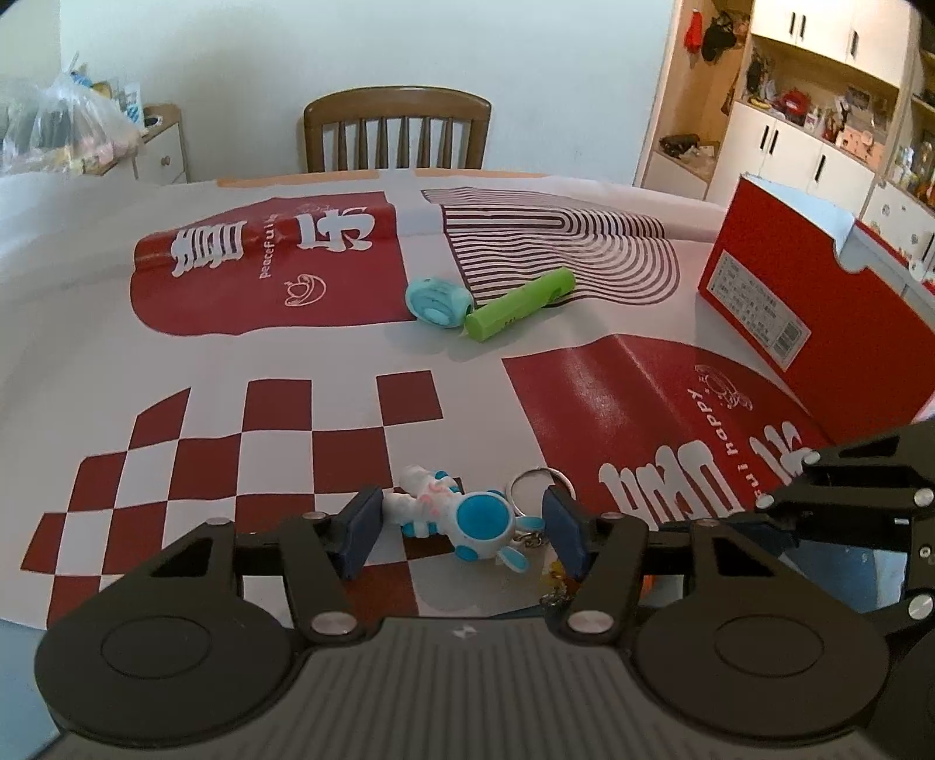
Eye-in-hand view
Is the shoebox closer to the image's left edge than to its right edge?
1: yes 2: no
2
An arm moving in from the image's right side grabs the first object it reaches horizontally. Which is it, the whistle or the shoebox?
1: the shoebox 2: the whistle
1
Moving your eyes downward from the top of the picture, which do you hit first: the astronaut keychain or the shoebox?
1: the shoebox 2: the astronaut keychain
1
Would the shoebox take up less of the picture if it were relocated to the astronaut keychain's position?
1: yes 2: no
2
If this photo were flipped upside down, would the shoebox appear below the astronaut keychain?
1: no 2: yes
2
